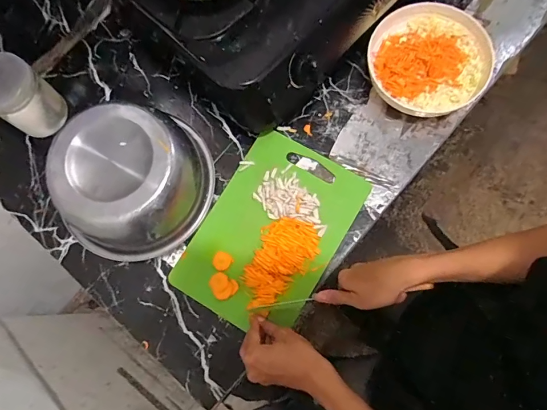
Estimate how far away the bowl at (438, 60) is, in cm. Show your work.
Opposite edges: (366, 60), (495, 60)
True span: about 20.6 cm
Span in pixels = 495 - 366 = 129 px
Focal length: about 380 px
Depth = focal length * true span / span in pixels = 380 * 20.6 / 129 = 60.7 cm
